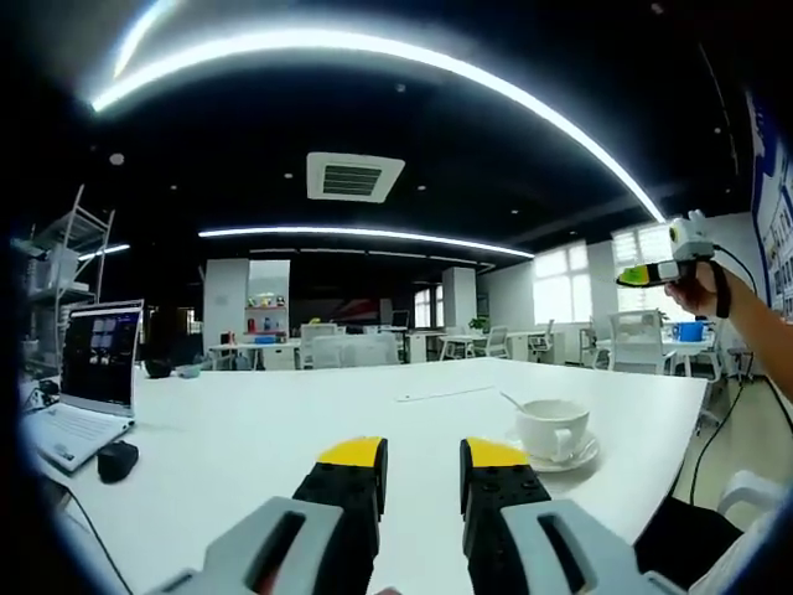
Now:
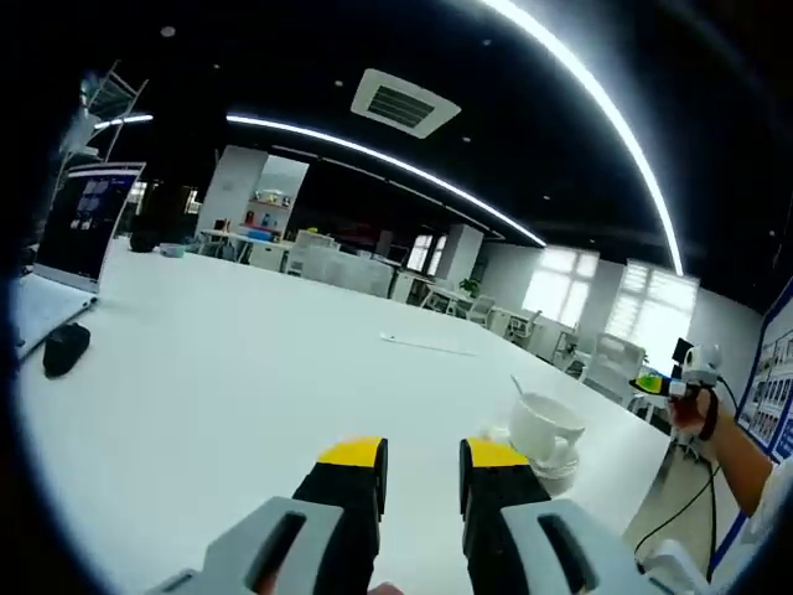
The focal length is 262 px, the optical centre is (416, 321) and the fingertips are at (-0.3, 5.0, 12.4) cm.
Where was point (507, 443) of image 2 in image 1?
[519, 452]
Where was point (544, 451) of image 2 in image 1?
[552, 448]
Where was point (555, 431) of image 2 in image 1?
[556, 427]
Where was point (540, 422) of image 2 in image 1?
[540, 423]
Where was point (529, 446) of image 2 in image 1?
[539, 448]
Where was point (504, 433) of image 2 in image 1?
[519, 444]
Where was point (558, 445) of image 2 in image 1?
[560, 438]
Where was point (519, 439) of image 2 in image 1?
[530, 445]
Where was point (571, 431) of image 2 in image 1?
[574, 420]
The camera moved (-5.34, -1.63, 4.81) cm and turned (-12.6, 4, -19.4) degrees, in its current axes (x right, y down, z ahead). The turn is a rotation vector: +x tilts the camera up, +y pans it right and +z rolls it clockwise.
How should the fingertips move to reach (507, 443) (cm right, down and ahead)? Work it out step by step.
Match in image 1: (519, 452)
Lens distortion: too large to triangulate
Depth by eye ≈ 30.1 cm
Right of the camera ≈ 11.9 cm
Down from the camera ≈ 15.9 cm
Offset = (right, down, depth) − fingertips = (11.9, 15.9, 30.1) − (-0.3, 5.0, 12.4) = (12.2, 10.9, 17.7) cm
Would the fingertips close on that exact spot? no
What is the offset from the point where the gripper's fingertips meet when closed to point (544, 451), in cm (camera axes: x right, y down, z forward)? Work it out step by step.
Match in image 1: (552, 448)
Lens distortion: too large to triangulate
Depth by eye ≈ 24.9 cm
Right of the camera ≈ 14.8 cm
Down from the camera ≈ 15.0 cm
Offset = (right, down, depth) − fingertips = (14.8, 15.0, 24.9) − (-0.3, 5.0, 12.4) = (15.1, 10.0, 12.5) cm
Would the fingertips close on that exact spot? no
